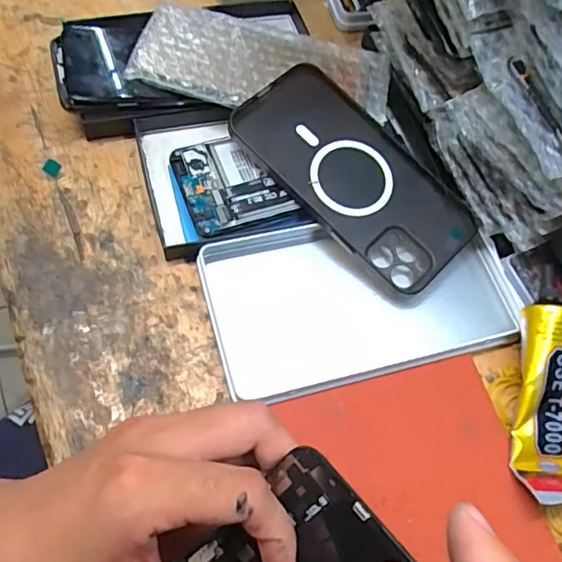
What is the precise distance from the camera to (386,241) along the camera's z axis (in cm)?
35.6

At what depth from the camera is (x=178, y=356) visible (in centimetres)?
31.5

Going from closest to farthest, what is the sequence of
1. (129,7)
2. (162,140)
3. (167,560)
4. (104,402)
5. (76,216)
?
(167,560), (104,402), (76,216), (162,140), (129,7)

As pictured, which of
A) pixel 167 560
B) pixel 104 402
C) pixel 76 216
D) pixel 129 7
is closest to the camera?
pixel 167 560

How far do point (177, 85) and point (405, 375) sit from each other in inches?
9.40

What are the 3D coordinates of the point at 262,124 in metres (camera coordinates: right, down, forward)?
(-0.012, -0.102, 0.366)

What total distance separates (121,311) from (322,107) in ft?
0.606

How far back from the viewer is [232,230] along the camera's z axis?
33.9 cm

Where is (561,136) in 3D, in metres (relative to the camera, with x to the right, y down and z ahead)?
(0.141, -0.072, 0.280)

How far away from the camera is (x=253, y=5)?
437mm

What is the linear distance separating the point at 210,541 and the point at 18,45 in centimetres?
36.6

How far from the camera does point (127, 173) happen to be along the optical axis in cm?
37.2

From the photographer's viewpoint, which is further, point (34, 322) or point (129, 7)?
point (129, 7)

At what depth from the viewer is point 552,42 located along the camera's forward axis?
0.272 metres

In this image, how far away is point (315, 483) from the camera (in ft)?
0.747

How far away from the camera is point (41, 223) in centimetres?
34.5

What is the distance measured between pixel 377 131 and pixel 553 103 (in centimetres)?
12.3

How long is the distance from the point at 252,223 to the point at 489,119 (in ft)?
0.493

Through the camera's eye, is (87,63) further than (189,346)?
Yes

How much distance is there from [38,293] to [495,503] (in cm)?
27.6

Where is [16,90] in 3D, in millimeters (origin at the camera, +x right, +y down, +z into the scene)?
(-185, -133, 394)

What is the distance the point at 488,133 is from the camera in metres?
0.317

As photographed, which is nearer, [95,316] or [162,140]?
[95,316]
